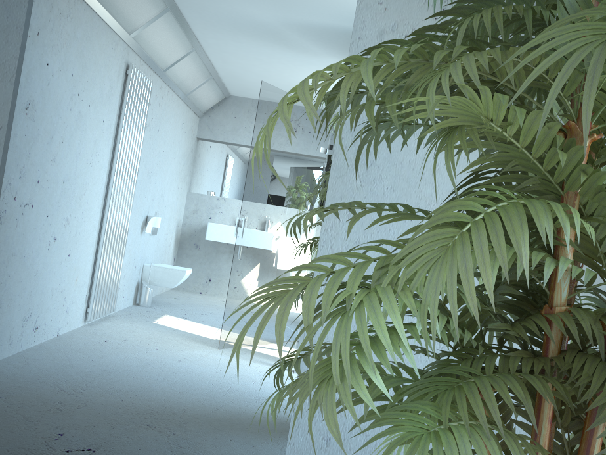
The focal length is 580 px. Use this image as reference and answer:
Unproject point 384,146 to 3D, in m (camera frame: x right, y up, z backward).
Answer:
(0.27, 0.27, -1.93)

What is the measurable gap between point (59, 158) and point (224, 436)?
1087 mm

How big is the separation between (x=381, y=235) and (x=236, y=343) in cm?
129

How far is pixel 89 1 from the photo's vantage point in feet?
6.45

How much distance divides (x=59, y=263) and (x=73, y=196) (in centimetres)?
23

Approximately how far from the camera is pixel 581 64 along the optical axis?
820 millimetres

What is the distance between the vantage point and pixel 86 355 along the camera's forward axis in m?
1.96

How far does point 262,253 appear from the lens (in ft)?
6.41

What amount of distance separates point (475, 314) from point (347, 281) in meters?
0.15

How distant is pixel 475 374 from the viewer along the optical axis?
79 centimetres

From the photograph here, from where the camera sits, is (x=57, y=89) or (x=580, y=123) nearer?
(x=580, y=123)

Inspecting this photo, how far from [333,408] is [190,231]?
1.41 meters

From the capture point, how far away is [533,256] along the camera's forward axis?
754 mm

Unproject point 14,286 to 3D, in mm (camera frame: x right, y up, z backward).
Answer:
(-972, -198, -1963)

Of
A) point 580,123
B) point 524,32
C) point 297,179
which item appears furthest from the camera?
point 297,179

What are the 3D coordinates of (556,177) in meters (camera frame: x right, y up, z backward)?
(0.35, 0.07, -0.80)

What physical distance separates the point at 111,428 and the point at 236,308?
58 cm

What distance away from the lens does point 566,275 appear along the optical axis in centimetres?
82

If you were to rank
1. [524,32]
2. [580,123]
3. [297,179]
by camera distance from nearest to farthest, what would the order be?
[580,123]
[524,32]
[297,179]

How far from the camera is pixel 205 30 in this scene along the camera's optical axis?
6.43 feet

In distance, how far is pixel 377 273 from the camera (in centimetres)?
73

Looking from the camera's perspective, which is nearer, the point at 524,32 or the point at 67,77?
the point at 524,32

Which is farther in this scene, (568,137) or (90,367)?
(90,367)
